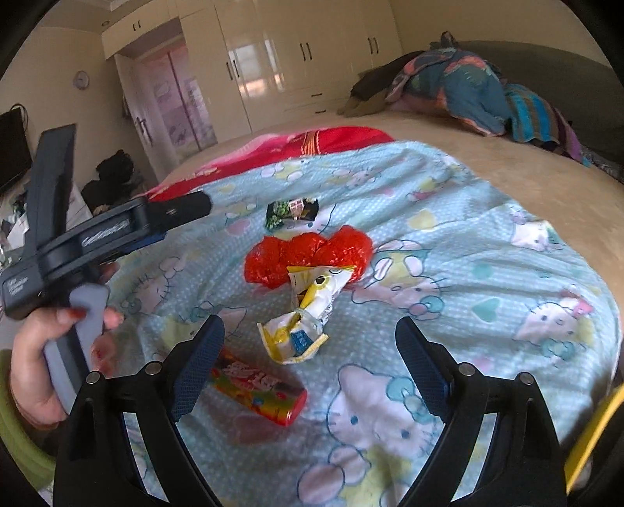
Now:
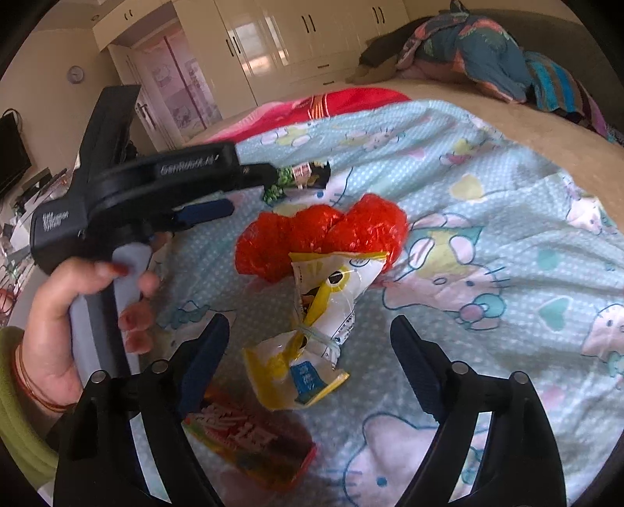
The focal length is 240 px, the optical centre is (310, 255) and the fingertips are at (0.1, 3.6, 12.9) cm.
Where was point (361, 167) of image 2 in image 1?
[342, 204]
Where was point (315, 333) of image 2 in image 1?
[307, 314]
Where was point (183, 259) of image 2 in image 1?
[203, 268]
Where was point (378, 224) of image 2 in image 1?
[351, 247]
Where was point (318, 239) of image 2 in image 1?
[308, 257]
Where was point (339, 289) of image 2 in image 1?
[322, 287]
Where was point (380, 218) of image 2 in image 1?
[352, 243]
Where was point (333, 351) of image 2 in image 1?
[318, 327]
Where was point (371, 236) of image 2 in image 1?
[345, 256]
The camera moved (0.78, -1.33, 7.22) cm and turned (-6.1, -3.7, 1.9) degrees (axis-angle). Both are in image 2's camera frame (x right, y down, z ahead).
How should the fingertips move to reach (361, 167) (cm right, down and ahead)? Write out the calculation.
Same point in image 1: (342, 204)
Lens distortion: small
Corrected for the turn = (342, 204) rotated by (6.1, 3.7, -1.9) degrees = (357, 174)
Disparity in y = 174 - 167 = 7 px, too small to triangulate
Depth by eye ≈ 23.9 cm
Right of the camera ≈ 5.4 cm
Down from the camera ≈ -9.4 cm
From the fingertips = (right, down, depth) - fingertips = (5.4, -9.4, 23.9) - (0.1, 3.6, 12.9) = (5.3, -13.0, 11.0) cm
Between the fingers? no
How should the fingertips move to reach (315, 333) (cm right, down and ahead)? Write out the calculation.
Same point in image 1: (307, 314)
Lens distortion: small
Corrected for the turn = (307, 314) rotated by (6.1, 3.7, -1.9) degrees = (324, 287)
Disparity in y = 287 - 333 = -46 px
Pixels from centre = 287 - 255 = 32 px
Depth = (focal length · move down - pixels from centre · move ahead) / disparity = (240 · (-1.33) - 32 · 7.22) / (-46) = (-319.2 - 231.04) / (-46) = -550.24 / (-46) = 12.0 cm
Right of the camera = (x - centre x) · depth / focal length = (315 - 310) · 12.0 / 240 = 0.2 cm
Down from the camera = (y - centre y) · depth / focal length = (333 - 255) · 12.0 / 240 = 3.9 cm
From the fingertips = (right, down, depth) - fingertips = (0.2, 3.9, 12.0) - (0.1, 3.6, 12.9) = (0.1, 0.3, -0.9) cm
Between the fingers? yes
